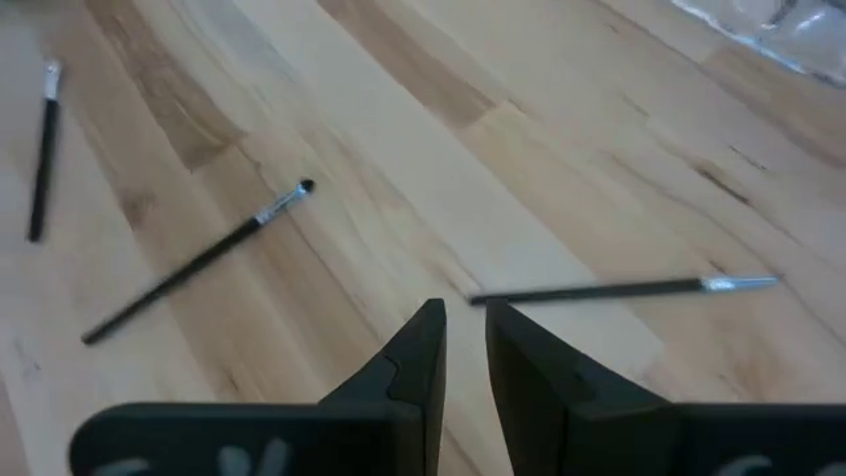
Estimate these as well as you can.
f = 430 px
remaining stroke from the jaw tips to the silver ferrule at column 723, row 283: 0.08m
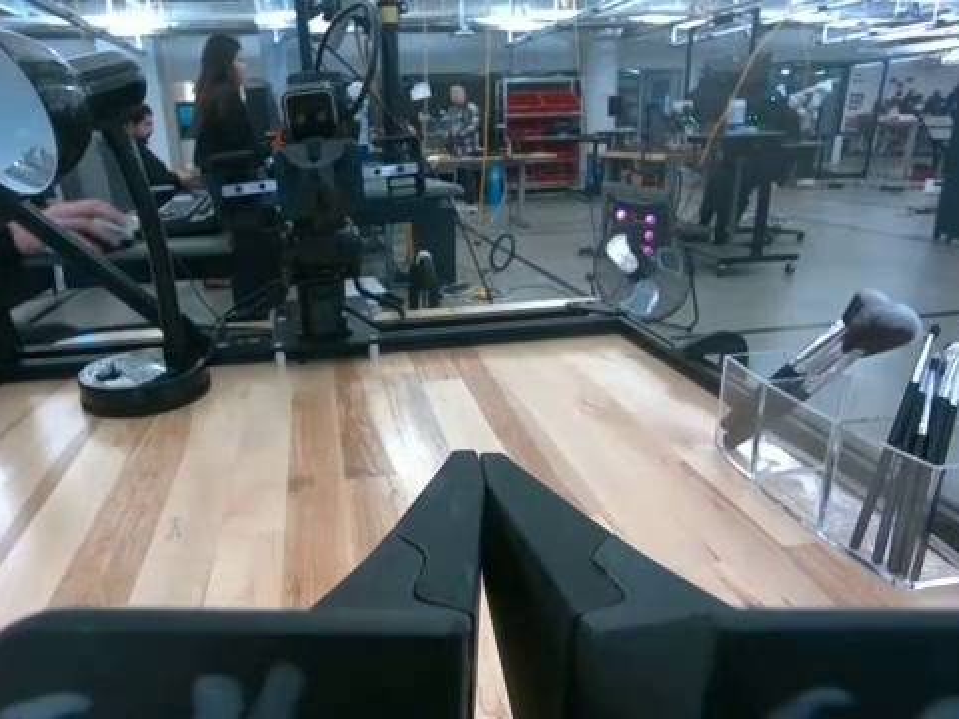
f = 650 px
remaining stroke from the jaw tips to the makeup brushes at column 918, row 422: 0.24m
